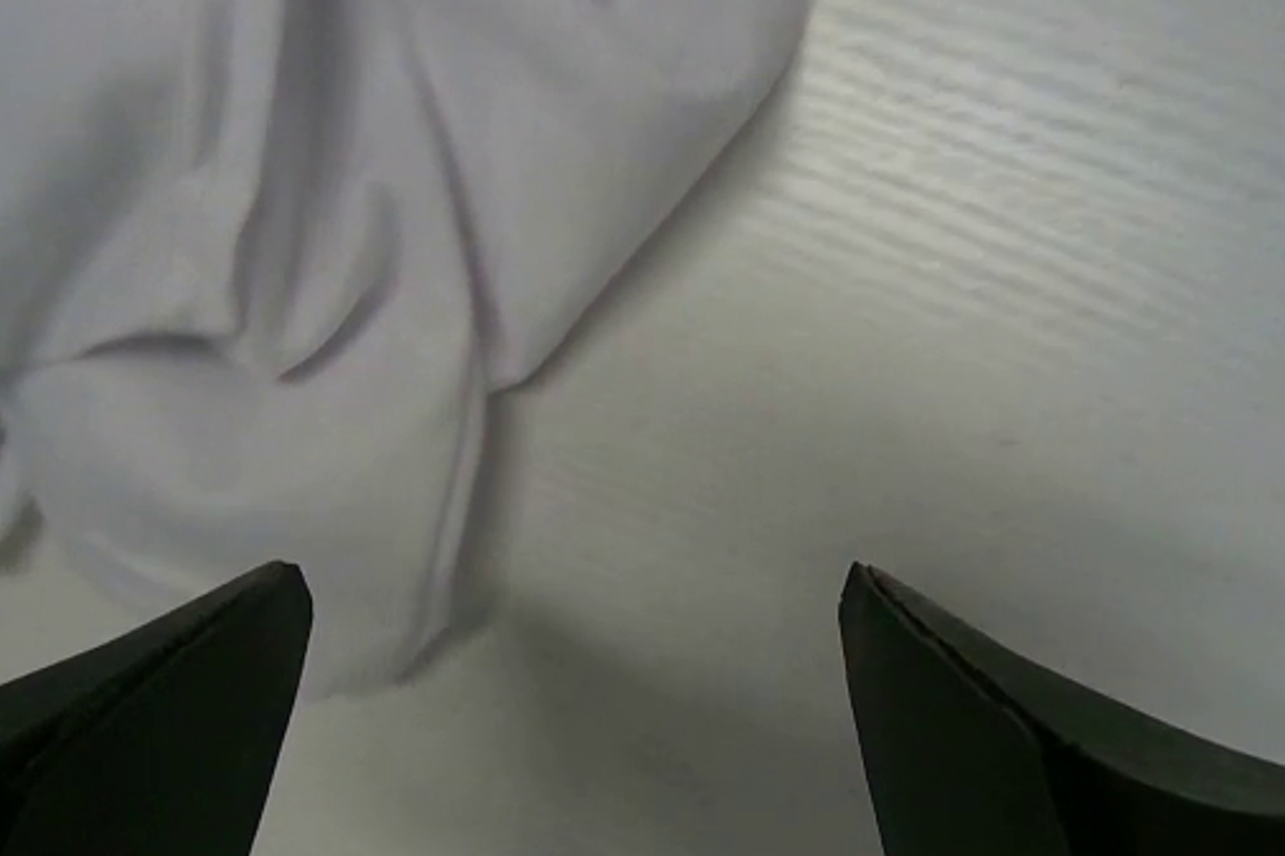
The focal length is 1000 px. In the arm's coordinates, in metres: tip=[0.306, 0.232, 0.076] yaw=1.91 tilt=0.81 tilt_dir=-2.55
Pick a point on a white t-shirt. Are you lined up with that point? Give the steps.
White t-shirt: pixel (262, 161)
Spot straight below the gripper: (662, 528)
Offset right in the picture ≈ -0.064 m
Offset up in the picture ≈ 0.069 m
Picture right, in the arm's axes = (cos(yaw), sin(yaw)) = (cos(1.91), sin(1.91)) = (-0.333, 0.943)
Picture up, in the arm's axes = (-sin(yaw), cos(yaw)) = (-0.943, -0.333)
Move = offset right × picture right + offset up × picture up = -0.064 × (-0.333, 0.943) + 0.069 × (-0.943, -0.333) = (-0.044, -0.083) m
Target = tip + move = (0.306, 0.232) + (-0.044, -0.083) = (0.262, 0.149) m
Length of the move = √((-0.044)² + (-0.083)²) = 0.094 m
Lined up (within 0.02 m)? 0.094 ≥ 0.02, so no
